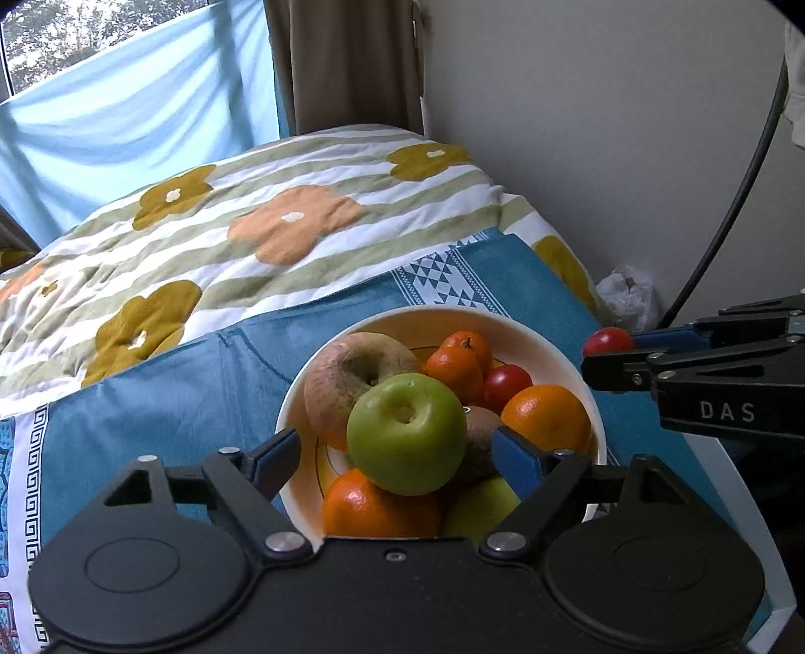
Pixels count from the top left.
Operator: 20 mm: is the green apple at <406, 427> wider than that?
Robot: Yes
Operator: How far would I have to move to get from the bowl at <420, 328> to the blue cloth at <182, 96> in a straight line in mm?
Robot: 1430 mm
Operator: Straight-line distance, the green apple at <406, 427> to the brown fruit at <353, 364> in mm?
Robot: 66 mm
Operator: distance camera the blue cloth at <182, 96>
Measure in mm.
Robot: 997 mm
